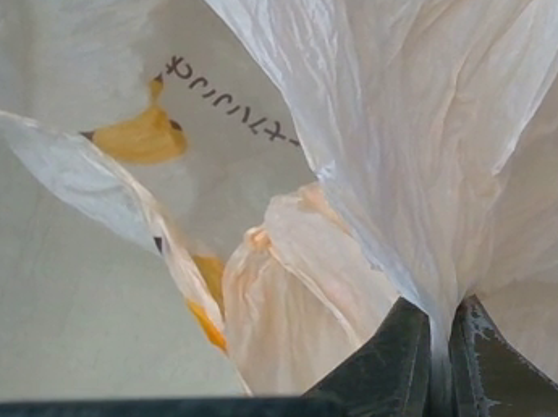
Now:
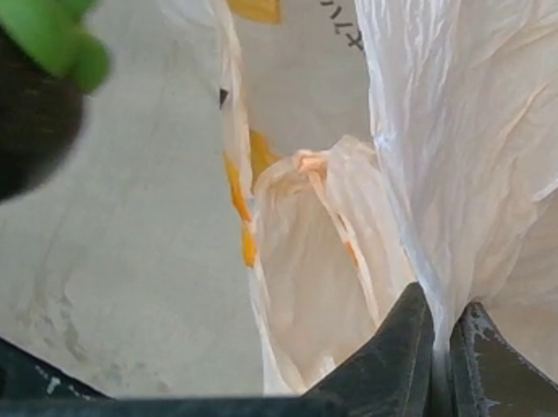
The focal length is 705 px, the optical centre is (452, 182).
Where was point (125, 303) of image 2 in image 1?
[27, 384]
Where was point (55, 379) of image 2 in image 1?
out of view
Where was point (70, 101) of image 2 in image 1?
moved
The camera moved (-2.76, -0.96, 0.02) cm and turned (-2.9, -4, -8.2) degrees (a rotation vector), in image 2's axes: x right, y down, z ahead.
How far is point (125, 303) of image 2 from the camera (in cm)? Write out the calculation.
In image 1: (27, 384)
Lens distortion: too large to triangulate
Estimated depth ≈ 37.5 cm
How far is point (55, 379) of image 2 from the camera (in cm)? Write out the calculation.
In image 1: out of view, so can't triangulate
Estimated depth ≈ 39.0 cm
